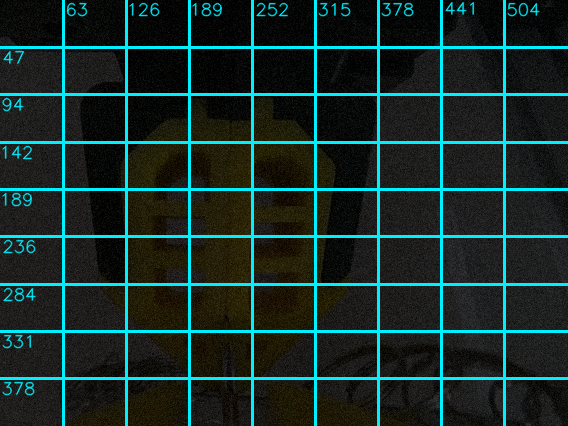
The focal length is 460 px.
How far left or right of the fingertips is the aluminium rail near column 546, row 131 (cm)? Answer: right: 18.1
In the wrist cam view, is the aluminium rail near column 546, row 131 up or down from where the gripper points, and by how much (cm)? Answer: up: 1.4
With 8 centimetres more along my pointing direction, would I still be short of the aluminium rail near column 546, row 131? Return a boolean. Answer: true
